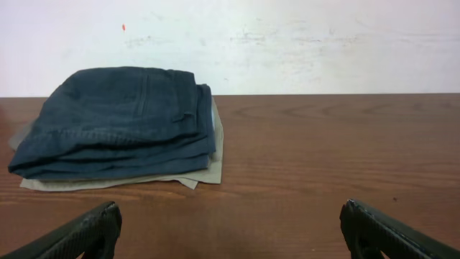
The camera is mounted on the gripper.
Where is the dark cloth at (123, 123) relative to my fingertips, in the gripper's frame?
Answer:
left by 15.7 cm, down by 6.9 cm and forward by 23.7 cm
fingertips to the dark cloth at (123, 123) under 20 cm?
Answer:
no
